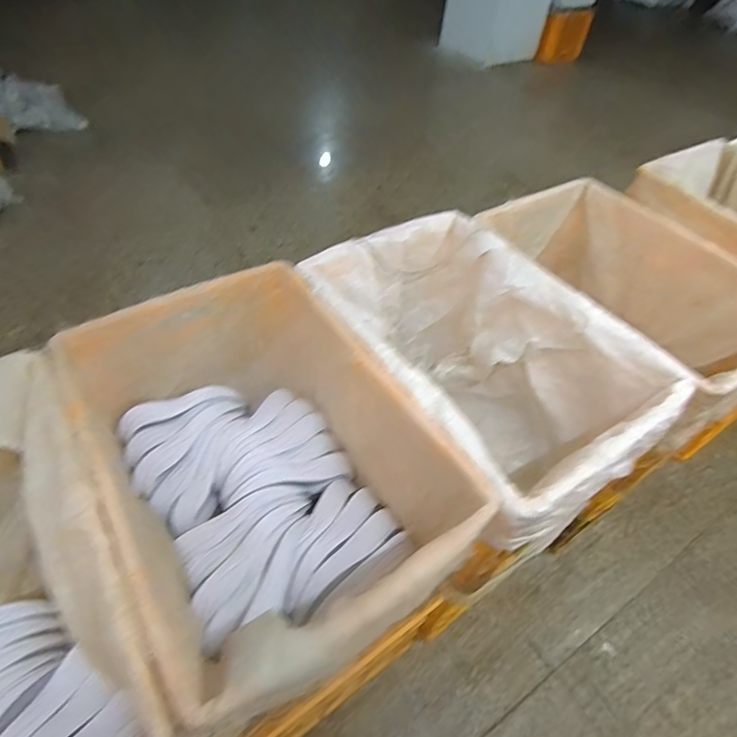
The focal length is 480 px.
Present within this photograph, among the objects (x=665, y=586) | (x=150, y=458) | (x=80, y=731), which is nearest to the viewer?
(x=80, y=731)

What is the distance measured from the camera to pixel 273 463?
1.02m

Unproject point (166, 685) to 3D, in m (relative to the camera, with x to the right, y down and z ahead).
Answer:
(-0.217, 0.339, 0.521)

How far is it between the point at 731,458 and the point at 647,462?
93.0 centimetres

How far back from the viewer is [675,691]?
1.28 meters

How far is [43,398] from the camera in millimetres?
757

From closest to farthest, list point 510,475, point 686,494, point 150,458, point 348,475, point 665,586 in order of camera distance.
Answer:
point 150,458 < point 348,475 < point 510,475 < point 665,586 < point 686,494

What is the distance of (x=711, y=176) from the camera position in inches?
64.48

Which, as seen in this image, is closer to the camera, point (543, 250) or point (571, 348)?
point (571, 348)

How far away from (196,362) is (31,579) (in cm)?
51.3

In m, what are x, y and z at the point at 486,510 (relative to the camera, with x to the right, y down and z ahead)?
(0.164, 0.198, 0.675)

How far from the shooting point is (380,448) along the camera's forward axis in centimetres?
92.9

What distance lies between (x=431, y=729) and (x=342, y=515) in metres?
0.64

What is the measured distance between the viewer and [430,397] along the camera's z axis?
78.9cm

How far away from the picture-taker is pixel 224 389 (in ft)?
3.67

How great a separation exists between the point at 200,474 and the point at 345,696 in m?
0.69

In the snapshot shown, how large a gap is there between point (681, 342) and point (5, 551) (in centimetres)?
161.5

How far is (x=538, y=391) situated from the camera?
3.689ft

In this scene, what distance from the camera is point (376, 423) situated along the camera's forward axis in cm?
89.9

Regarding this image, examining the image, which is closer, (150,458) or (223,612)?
(223,612)

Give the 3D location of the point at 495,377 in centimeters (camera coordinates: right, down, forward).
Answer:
(31.6, 2.2, 119.6)

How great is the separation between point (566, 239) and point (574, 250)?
0.141 ft

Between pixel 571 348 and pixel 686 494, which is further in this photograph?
pixel 686 494
